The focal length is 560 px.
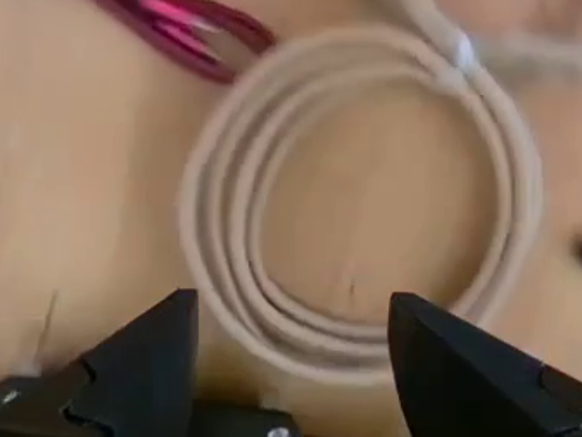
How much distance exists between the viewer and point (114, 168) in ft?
0.70

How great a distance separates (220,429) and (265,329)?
0.04 meters

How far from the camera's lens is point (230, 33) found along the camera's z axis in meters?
0.21

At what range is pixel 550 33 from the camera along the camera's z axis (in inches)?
9.12

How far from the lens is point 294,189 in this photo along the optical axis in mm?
229

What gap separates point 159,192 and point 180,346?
0.14 metres

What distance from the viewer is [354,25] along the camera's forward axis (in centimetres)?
21.4

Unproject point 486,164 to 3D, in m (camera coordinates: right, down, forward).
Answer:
(0.081, -0.023, 0.243)

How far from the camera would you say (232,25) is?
206 millimetres

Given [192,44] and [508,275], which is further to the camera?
[508,275]

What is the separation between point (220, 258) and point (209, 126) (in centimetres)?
5.6

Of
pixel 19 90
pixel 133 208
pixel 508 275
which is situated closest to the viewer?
pixel 19 90

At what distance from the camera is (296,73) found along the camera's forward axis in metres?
0.21

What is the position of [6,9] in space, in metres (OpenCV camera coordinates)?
(-0.102, -0.075, 0.190)

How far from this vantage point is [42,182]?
0.685ft

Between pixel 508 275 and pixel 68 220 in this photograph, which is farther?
pixel 508 275

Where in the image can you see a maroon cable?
(114, 6)

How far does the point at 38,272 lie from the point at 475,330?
0.18 meters

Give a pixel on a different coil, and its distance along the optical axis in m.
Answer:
(363, 197), 0.236 m
